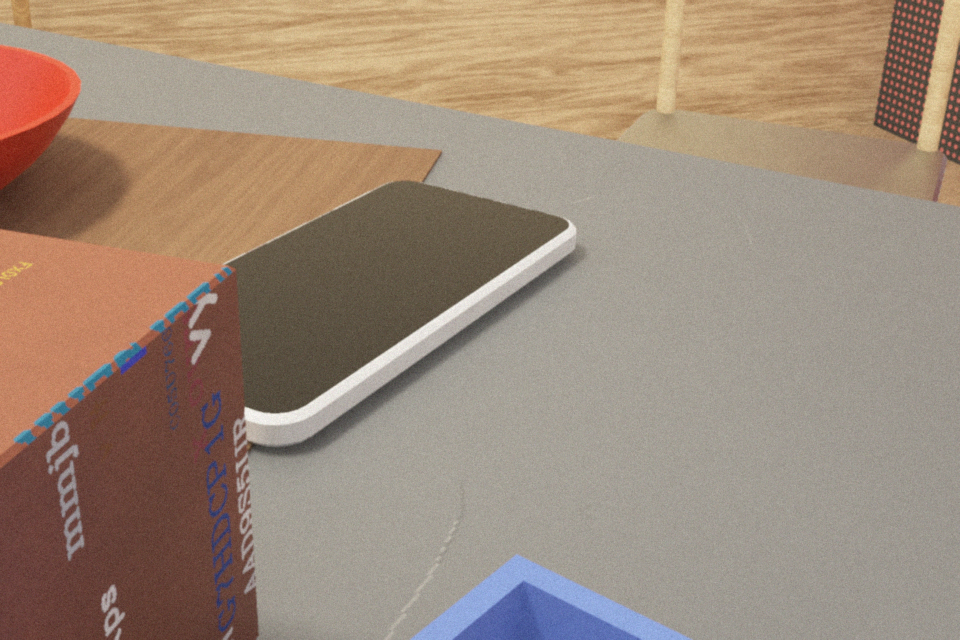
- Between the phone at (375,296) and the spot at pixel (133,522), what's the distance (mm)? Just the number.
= 160
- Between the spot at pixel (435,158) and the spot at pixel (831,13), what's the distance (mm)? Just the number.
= 2992
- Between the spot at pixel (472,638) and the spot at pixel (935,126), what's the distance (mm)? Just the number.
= 1728
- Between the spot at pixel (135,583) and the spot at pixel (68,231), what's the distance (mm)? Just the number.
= 228
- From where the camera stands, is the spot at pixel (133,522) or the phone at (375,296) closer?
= spot at pixel (133,522)
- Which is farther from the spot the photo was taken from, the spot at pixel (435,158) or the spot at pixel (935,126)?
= spot at pixel (935,126)
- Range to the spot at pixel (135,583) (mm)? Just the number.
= 174
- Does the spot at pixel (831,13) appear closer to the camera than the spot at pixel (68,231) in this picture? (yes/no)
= No.
